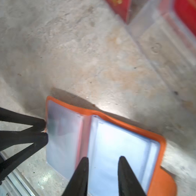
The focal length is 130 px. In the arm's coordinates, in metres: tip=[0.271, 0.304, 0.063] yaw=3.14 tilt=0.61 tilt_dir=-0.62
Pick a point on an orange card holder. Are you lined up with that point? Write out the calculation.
Orange card holder: at (163, 146)
Going straight down, the gripper lands at: (122, 136)
Error right in the image ≈ 0.039 m
Error up in the image ≈ 0.000 m
Image right, in the arm's axes = (cos(yaw), sin(yaw)) = (cos(3.14), sin(3.14)) = (-1.000, 0.002)
Image up, in the arm's axes = (-sin(yaw), cos(yaw)) = (-0.002, -1.000)
Move = error right · image right + error up · image up = 0.039 · (-1.000, 0.002) + 0.000 · (-0.002, -1.000) = (-0.039, 0.000) m
New position = tip + move = (0.271, 0.304) + (-0.039, 0.000) = (0.232, 0.304) m
Length of the move = √((-0.039)² + 0.000²) = 0.039 m
Lined up (within 0.02 m)? 0.039 ≥ 0.02, so no
